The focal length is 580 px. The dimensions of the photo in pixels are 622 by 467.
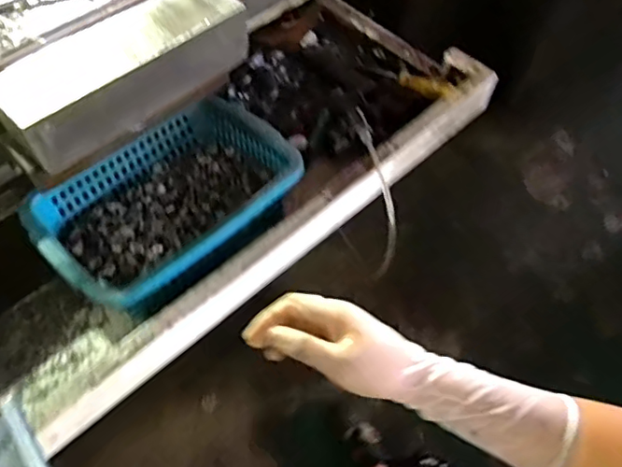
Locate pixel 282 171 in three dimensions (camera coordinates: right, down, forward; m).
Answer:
(-0.040, -0.088, 0.816)

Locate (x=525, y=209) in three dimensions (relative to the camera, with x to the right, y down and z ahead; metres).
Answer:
(0.678, -0.075, 1.826)

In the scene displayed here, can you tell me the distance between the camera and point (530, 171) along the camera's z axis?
6.177 feet

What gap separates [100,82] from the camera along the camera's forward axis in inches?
23.13

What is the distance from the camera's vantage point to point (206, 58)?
68.8 cm

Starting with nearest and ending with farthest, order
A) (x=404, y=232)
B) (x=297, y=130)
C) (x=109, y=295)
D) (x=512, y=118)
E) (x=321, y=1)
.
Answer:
(x=109, y=295)
(x=297, y=130)
(x=321, y=1)
(x=404, y=232)
(x=512, y=118)

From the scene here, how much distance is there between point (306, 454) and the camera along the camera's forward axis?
125.6 cm

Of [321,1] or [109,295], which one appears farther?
[321,1]

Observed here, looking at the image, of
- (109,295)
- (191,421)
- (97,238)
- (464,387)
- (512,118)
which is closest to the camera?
(464,387)

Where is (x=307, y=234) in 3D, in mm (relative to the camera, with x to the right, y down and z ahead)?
(-4, 2, 775)

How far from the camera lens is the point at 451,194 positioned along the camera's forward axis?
1.806 metres

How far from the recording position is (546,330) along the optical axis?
5.575ft

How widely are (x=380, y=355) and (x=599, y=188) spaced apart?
5.569 ft

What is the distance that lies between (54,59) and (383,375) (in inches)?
18.54

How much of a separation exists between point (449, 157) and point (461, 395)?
4.975 feet

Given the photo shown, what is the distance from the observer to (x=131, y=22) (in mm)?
642

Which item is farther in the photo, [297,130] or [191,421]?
[191,421]

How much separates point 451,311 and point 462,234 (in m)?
0.240

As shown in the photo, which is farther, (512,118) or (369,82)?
(512,118)

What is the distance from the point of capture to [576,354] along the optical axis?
65.65 inches

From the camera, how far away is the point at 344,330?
0.404 meters

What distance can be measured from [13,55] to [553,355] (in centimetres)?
157.0

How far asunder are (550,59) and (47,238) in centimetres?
198.0
